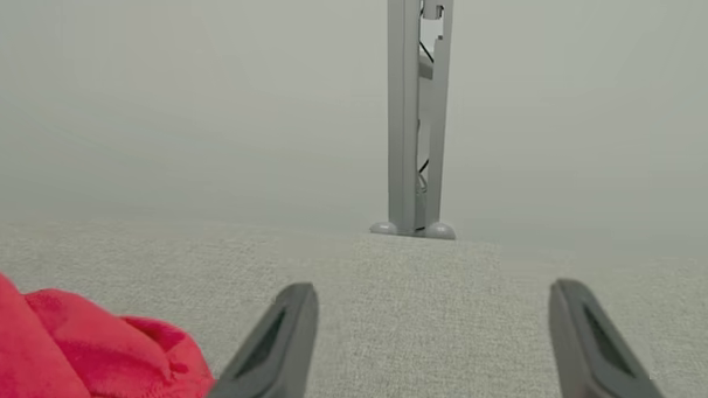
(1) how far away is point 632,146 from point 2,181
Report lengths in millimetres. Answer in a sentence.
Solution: Between point 2,181 and point 632,146, the distance is 812 millimetres.
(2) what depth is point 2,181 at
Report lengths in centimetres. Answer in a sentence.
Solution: The depth of point 2,181 is 83.4 centimetres.
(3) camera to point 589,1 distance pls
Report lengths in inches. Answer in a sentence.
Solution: Point 589,1 lies at roughly 23.3 inches from the camera.
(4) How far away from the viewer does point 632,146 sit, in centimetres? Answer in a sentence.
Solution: In camera coordinates, point 632,146 has a depth of 63.6 centimetres.
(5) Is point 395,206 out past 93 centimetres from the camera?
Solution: no
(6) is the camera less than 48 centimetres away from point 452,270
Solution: yes
